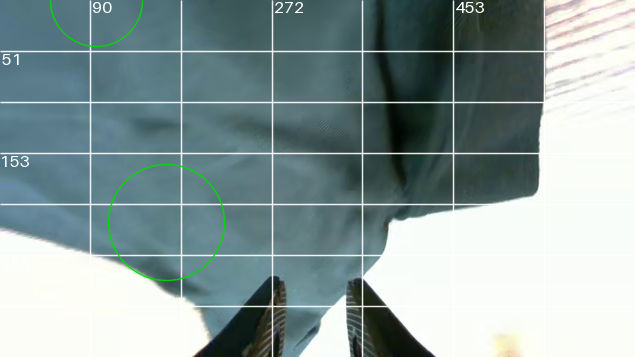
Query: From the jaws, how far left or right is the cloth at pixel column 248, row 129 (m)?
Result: Left 0.040m
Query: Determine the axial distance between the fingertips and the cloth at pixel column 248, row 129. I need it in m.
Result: 0.114m
